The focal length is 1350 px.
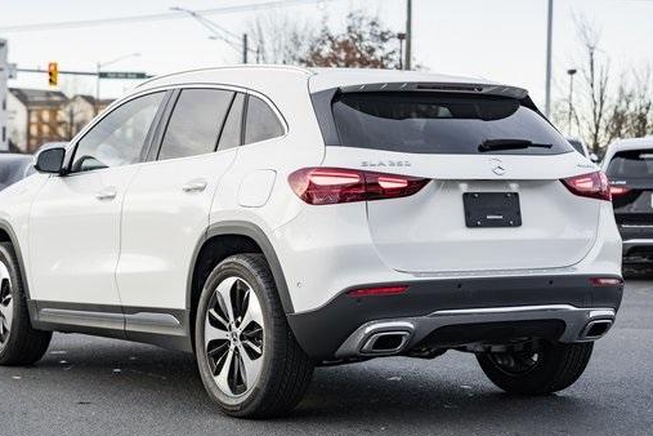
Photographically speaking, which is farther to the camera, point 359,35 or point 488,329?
point 359,35

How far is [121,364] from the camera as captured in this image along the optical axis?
8.66 meters

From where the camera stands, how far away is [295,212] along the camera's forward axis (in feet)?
20.0

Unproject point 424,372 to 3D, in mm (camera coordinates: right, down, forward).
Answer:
(597, 939, 8213)

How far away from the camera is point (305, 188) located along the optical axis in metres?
6.07

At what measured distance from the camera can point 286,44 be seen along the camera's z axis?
2068 inches

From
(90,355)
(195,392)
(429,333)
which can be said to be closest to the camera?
(429,333)

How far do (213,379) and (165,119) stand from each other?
158cm

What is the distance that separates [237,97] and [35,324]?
2.17m

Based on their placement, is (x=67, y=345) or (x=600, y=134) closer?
(x=67, y=345)

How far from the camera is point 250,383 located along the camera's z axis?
21.0 feet

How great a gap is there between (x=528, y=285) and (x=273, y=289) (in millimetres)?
1192

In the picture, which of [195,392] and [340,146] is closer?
[340,146]

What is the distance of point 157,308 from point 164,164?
0.77 metres

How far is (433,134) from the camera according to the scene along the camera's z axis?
21.0ft

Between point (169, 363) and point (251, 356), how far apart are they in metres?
2.35

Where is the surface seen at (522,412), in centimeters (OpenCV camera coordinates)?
(100, 99, 688)

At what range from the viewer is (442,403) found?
712 cm

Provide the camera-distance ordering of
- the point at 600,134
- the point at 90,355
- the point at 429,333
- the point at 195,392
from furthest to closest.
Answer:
the point at 600,134
the point at 90,355
the point at 195,392
the point at 429,333

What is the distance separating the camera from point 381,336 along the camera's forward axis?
238 inches

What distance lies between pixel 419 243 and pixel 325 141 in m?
0.63

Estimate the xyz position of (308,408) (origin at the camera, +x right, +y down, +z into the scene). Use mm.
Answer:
(-93, 976, 6911)

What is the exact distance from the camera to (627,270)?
17694 millimetres
